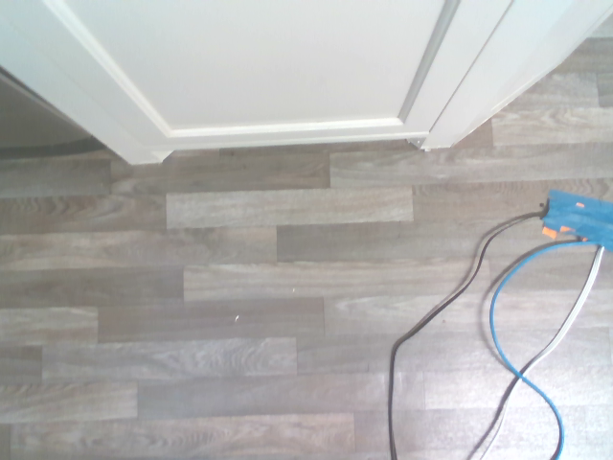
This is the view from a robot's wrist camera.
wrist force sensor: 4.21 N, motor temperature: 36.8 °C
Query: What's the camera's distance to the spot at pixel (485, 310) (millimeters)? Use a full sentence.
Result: The spot at pixel (485, 310) appears at a camera distance of 1026 mm.
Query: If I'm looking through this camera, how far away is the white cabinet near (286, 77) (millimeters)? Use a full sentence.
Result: The photo places the white cabinet near (286, 77) at a depth of 718 mm.
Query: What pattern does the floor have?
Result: Wood-grain planks
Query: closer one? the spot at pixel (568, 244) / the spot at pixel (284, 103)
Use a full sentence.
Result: Of the spot at pixel (284, 103) and the spot at pixel (568, 244), the one nearer the lens is the spot at pixel (284, 103).
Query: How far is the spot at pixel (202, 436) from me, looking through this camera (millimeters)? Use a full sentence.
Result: Relative to the camera, the spot at pixel (202, 436) sits at a depth of 1005 mm.
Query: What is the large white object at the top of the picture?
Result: A panelled cabinet or door
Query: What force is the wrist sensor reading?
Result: The wrist force sensor reads 4.21 N.
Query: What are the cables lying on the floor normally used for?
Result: Cables are normally used to carry power or data between devices.
